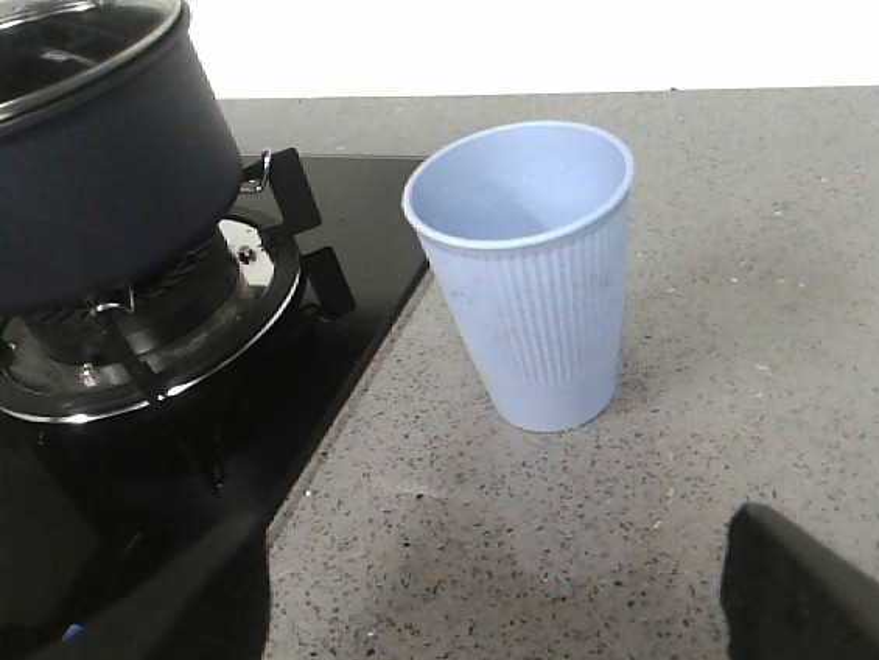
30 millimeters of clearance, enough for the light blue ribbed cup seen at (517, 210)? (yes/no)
No.
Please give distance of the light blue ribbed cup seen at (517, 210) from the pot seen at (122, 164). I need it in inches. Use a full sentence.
The direct distance between the light blue ribbed cup seen at (517, 210) and the pot seen at (122, 164) works out to 6.4 inches.
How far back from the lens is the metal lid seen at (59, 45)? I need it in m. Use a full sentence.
The camera is separated from the metal lid seen at (59, 45) by 0.401 meters.
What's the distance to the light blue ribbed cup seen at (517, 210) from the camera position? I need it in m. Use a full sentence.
From where the picture was taken, the light blue ribbed cup seen at (517, 210) is about 0.308 meters away.
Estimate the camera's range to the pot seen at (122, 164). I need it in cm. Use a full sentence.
From where the picture was taken, the pot seen at (122, 164) is about 31.5 centimeters away.
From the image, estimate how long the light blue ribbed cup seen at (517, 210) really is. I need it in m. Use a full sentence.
The real-world length of the light blue ribbed cup seen at (517, 210) comes to approximately 0.118 meters.
